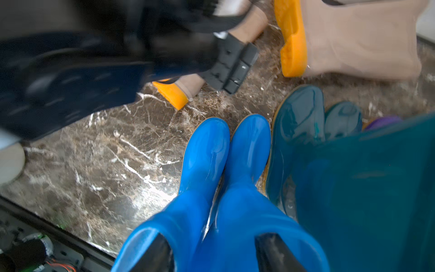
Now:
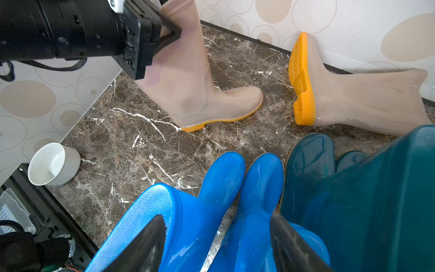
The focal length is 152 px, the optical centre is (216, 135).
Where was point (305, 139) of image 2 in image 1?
[294, 94]
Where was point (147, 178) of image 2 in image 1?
[117, 159]
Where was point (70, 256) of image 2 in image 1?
[49, 253]
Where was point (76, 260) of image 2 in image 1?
[58, 254]
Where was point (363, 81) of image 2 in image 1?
[360, 16]
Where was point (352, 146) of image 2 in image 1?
[339, 95]
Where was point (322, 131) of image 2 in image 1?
[310, 82]
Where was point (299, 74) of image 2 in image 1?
[288, 8]
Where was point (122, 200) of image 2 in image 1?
[93, 187]
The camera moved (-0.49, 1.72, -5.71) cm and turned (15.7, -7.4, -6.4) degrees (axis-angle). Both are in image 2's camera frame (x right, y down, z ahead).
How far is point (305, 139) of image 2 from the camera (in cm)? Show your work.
Match in image 1: (294, 94)
Lens distortion: small
Corrected for the turn = (294, 94) rotated by (-15.7, 7.4, 6.4) degrees = (320, 145)
Disparity in x = 320 - 305 = 15 px
Pixels from centre = 320 - 216 = 104 px
Depth = (focal length * move right - pixels from centre * move ahead) / disparity = (152 * (-0.49) - 104 * (-5.71)) / 15 = (-74.48 - (-593.84)) / 15 = 519.36 / 15 = 34.6 cm
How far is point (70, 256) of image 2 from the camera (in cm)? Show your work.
Match in image 1: (49, 253)
Lens distortion: small, but non-square pixels can throw off triangulation
Estimated depth: about 35.9 cm
